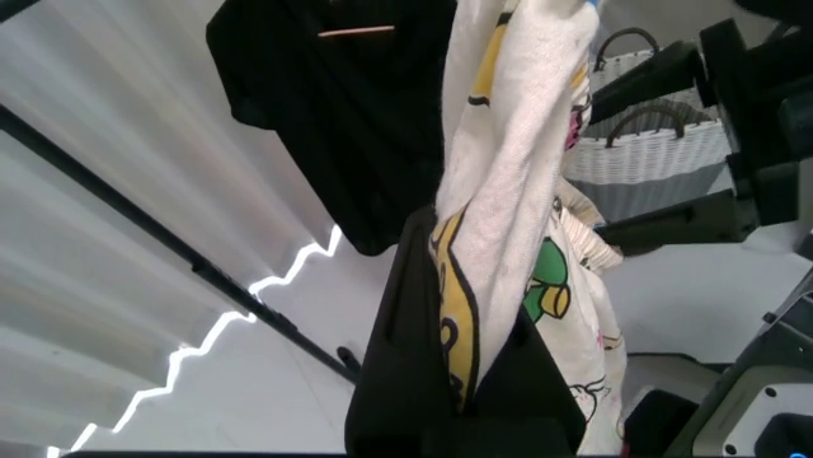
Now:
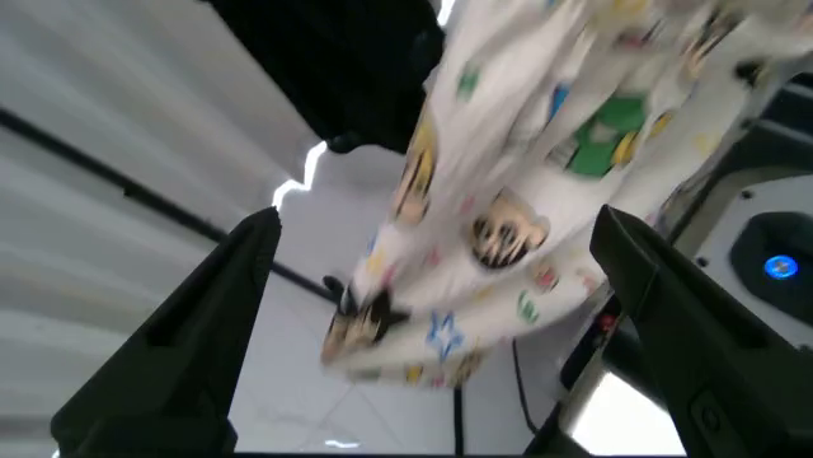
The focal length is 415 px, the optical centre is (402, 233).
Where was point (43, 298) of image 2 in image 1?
[63, 329]
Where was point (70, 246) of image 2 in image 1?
[101, 282]
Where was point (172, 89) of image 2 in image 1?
[227, 152]
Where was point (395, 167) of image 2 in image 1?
hidden
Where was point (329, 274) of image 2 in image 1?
[343, 345]
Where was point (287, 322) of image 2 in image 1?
[294, 387]
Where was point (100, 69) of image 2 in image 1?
[171, 129]
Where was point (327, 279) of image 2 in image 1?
[340, 350]
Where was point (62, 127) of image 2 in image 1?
[125, 175]
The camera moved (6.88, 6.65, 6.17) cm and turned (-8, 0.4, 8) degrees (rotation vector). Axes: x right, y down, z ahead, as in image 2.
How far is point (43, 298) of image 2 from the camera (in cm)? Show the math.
Match in image 1: (63, 329)
Lens distortion: small
Without the rotation = (63, 329) rotated by (8, -0.4, -8) degrees = (81, 315)
Parallax in x = 81 - 43 = 38 px
Pixels from centre = 81 - 402 = -321 px
Depth = (focal length · move right - pixels from centre · move ahead) / parallax = (415 · 6.88 - (-321) · 6.17) / 38 = (2855.2 - (-1980.57)) / 38 = 4835.77 / 38 = 127.3 cm
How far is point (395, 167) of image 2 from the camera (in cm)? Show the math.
Match in image 1: hidden, so can't triangulate
Depth ≈ 140.4 cm
